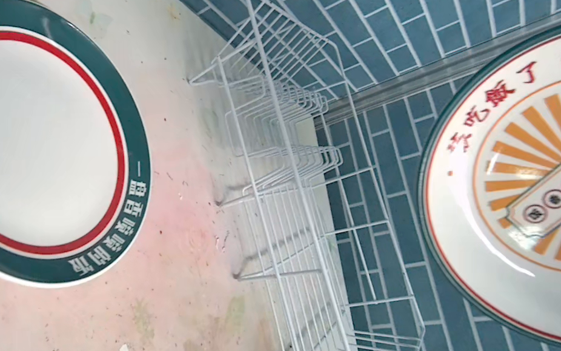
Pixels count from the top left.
<question>The point at [320, 13] closer than 34 cm to the lens? Reply YES or NO.</question>
<answer>NO.</answer>
<question>What's the distance to the point at [359, 70] from the camera position?</question>
<answer>~82.4 cm.</answer>
<question>The point at [320, 13] to the point at [258, 280], how far?</question>
<answer>~38.5 cm.</answer>
<question>The point at [33, 56] is it farther from camera than the point at [109, 174]? Reply YES or NO.</question>
<answer>NO.</answer>
<question>From the camera's point of view, is the point at [258, 280] or the point at [493, 115] farther away?</question>
<answer>The point at [258, 280].</answer>
<question>Guess how far the point at [122, 288] is from the lens.</question>
<answer>~32.2 cm.</answer>
